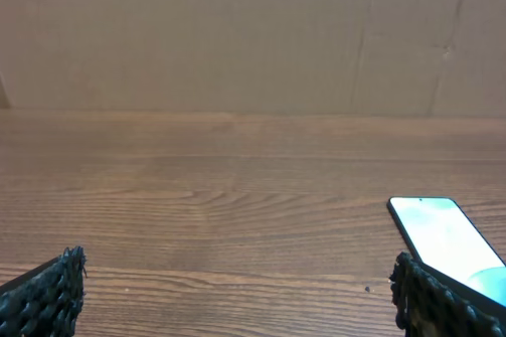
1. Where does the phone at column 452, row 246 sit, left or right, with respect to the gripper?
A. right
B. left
A. right
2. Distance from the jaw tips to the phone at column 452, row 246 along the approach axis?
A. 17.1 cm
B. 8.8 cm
A. 17.1 cm
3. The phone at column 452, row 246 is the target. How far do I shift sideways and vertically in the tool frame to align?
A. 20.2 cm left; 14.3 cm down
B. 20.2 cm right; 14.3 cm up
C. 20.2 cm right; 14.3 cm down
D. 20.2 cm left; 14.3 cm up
C. 20.2 cm right; 14.3 cm down
